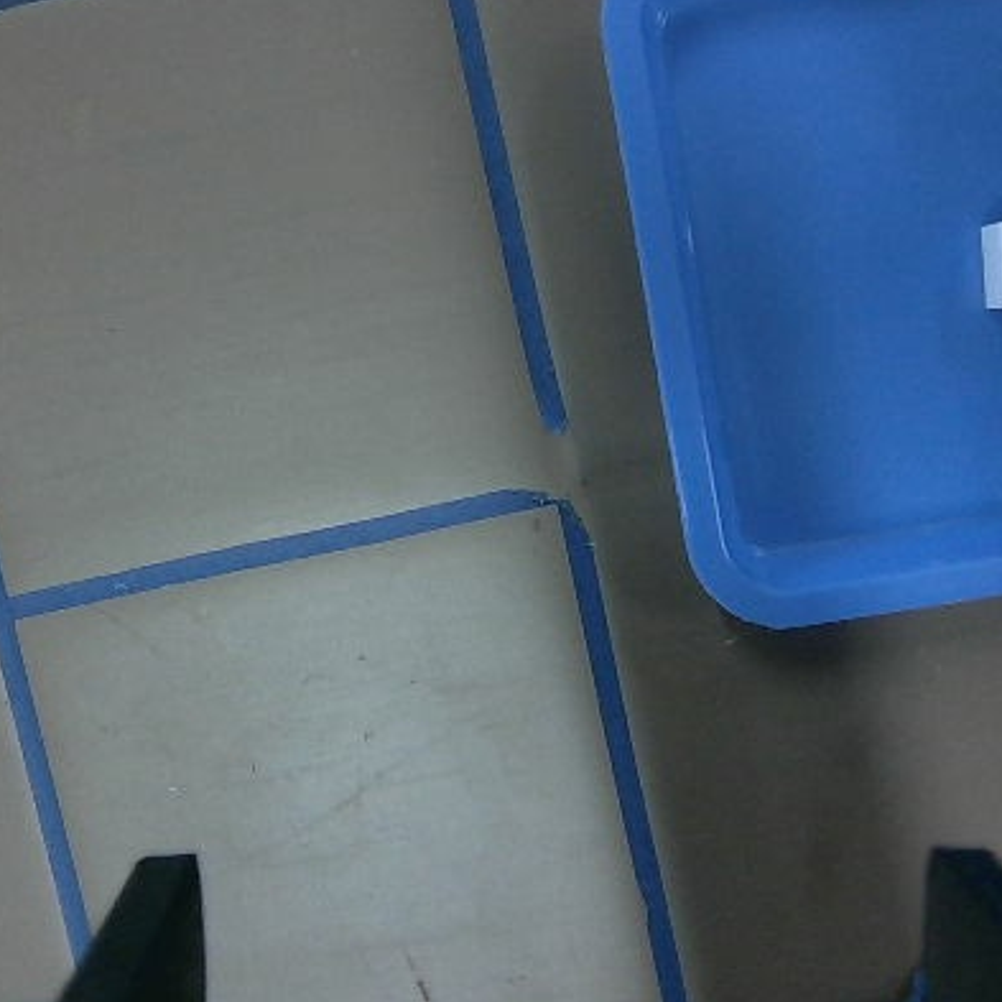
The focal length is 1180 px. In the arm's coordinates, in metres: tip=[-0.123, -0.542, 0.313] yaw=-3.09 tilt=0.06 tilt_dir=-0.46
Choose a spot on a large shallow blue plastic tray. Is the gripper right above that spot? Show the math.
Large shallow blue plastic tray: pixel (875, 67)
Going straight down, the gripper lands at: (550, 522)
Offset right in the image: about 0.126 m
Offset up in the image: about 0.176 m
Image right, in the arm's axes = (cos(yaw), sin(yaw)) = (cos(-3.09), sin(-3.09)) = (-0.999, -0.052)
Image up, in the arm's axes = (-sin(yaw), cos(yaw)) = (0.052, -0.999)
Move = offset right * image right + offset up * image up = 0.126 * (-0.999, -0.052) + 0.176 * (0.052, -0.999) = (-0.117, -0.182) m
Goal = tip + move = (-0.123, -0.542) + (-0.117, -0.182) = (-0.240, -0.724) m
Distance to move = sqrt((-0.117)^2 + (-0.182)^2) = 0.216 m
Lined up (within 0.02 m)? 0.216 >= 0.02, so no
